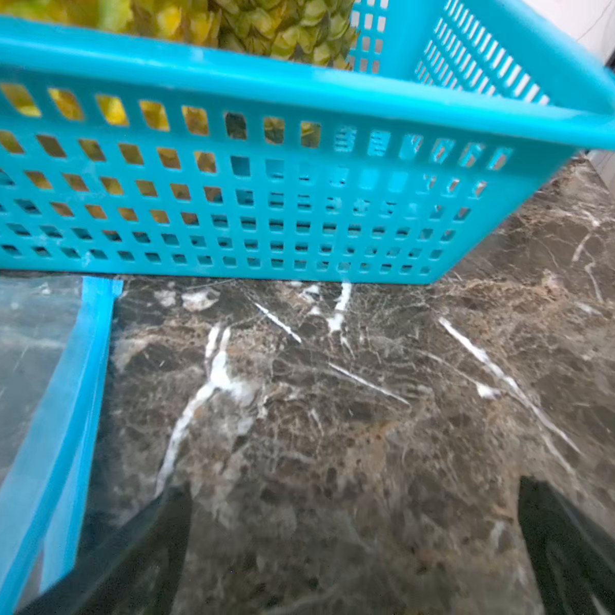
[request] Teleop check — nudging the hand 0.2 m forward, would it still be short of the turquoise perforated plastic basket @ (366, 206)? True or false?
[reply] False.
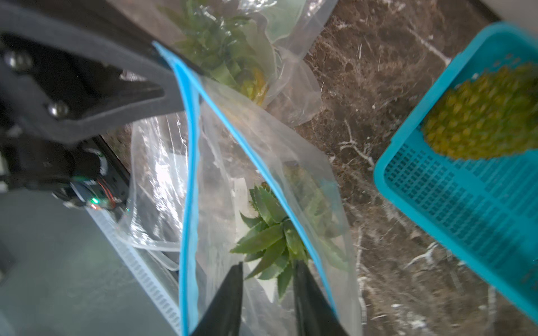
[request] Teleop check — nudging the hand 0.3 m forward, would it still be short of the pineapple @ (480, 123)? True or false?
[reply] False.
